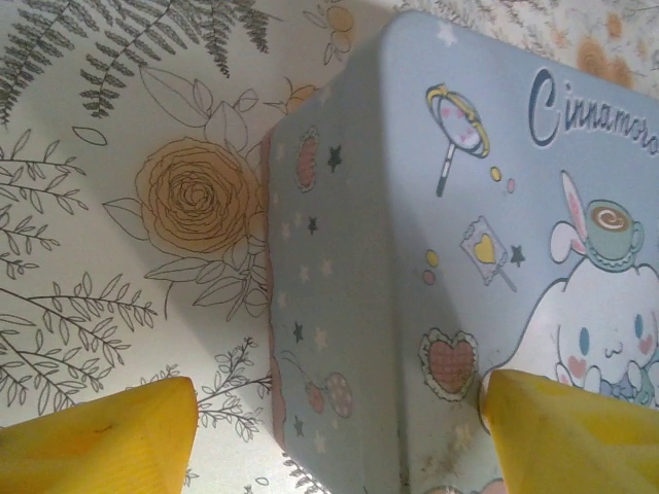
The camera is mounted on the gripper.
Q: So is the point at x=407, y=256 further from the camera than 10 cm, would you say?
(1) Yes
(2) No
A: (2)
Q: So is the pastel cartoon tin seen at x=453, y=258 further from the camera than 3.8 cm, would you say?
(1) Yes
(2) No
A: (1)
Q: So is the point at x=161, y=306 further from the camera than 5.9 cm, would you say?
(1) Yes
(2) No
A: (1)
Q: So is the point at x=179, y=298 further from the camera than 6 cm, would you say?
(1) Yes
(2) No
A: (1)
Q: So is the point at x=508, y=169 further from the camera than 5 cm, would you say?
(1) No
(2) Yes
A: (2)
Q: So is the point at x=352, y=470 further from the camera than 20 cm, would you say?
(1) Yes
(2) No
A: (2)
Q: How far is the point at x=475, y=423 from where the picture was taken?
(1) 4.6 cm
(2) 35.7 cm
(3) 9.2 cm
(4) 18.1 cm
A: (3)
